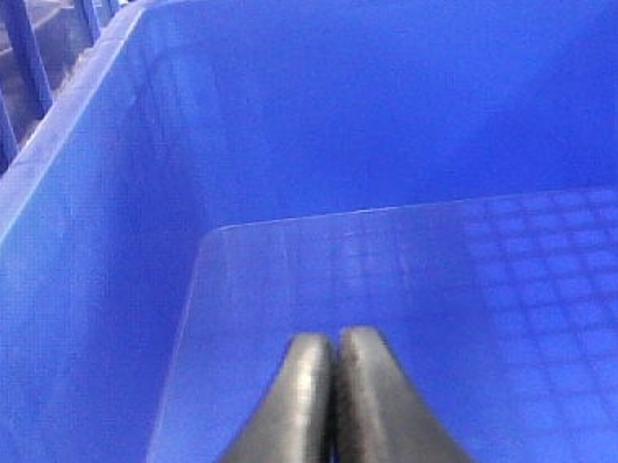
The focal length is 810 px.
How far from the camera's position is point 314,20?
0.471m

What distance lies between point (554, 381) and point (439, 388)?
0.055 m

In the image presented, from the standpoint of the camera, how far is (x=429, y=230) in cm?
51.4

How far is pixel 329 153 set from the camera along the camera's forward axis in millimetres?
517

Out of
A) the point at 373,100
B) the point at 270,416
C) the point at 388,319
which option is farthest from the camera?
the point at 373,100

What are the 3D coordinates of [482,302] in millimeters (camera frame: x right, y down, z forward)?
(96, 39, 449)

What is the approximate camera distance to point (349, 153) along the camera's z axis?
516mm

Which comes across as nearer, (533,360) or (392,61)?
(533,360)

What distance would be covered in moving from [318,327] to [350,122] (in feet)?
0.444

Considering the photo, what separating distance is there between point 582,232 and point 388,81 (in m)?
0.150

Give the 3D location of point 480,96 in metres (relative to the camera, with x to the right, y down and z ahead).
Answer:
(0.106, -0.083, 0.493)

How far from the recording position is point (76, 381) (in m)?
0.311

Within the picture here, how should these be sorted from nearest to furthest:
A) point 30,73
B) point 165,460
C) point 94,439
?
point 94,439 → point 165,460 → point 30,73

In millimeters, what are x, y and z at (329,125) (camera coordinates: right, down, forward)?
(13, -67, 506)

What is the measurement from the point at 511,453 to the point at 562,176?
22.4 centimetres

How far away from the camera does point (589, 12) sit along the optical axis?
461mm

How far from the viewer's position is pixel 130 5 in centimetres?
47.6

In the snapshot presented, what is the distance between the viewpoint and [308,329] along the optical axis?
44.9 centimetres

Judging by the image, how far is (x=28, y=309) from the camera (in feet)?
0.911

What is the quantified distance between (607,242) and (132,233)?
0.906 feet

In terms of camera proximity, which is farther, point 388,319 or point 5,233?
point 388,319

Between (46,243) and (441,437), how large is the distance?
234mm

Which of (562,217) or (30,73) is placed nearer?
(562,217)
